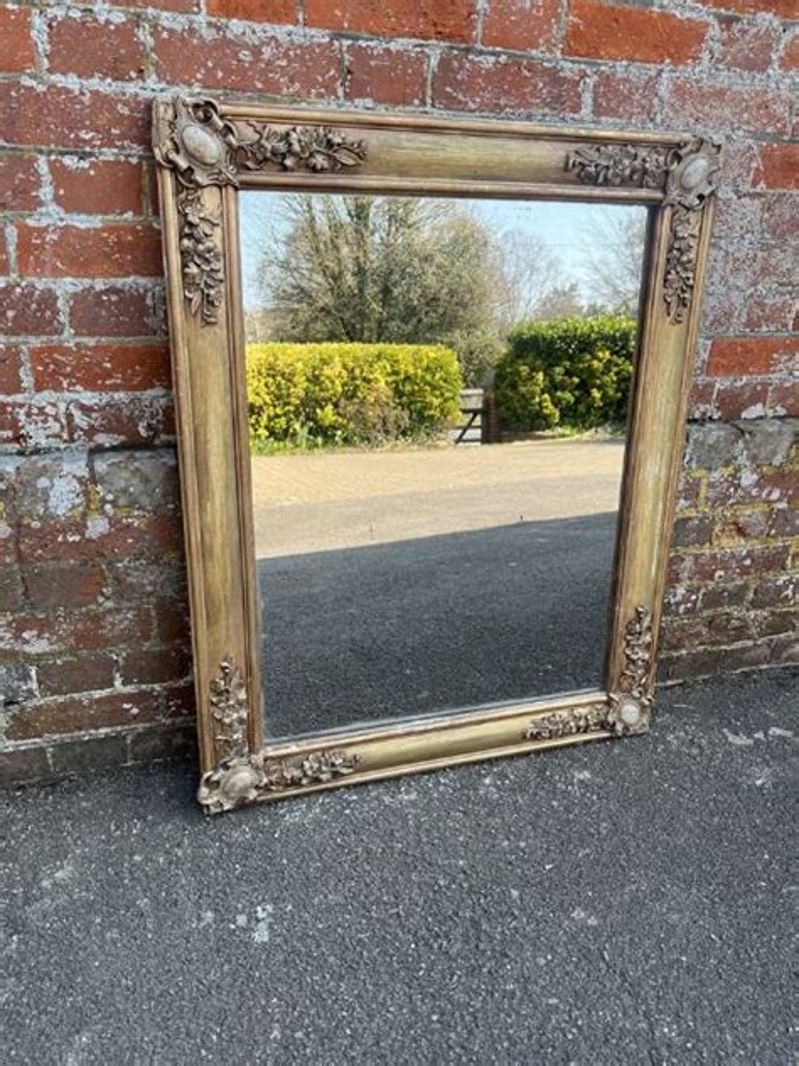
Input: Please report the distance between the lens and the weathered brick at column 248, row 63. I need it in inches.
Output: The weathered brick at column 248, row 63 sits about 41.1 inches away.
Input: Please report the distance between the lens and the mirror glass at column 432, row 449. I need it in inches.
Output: The mirror glass at column 432, row 449 sits about 48.7 inches away.
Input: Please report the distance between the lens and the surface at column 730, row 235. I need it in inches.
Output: The surface at column 730, row 235 sits about 50.8 inches away.
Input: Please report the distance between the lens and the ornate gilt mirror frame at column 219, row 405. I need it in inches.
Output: The ornate gilt mirror frame at column 219, row 405 sits about 42.7 inches away.
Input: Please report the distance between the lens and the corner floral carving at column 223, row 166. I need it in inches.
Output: The corner floral carving at column 223, row 166 sits about 40.1 inches away.
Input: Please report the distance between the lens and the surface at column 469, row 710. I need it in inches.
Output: The surface at column 469, row 710 sits about 52.1 inches away.
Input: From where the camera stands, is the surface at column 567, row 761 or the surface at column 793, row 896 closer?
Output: The surface at column 793, row 896 is in front.
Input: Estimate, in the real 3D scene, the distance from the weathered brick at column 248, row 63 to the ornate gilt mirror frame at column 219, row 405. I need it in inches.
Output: About 15.5 inches.
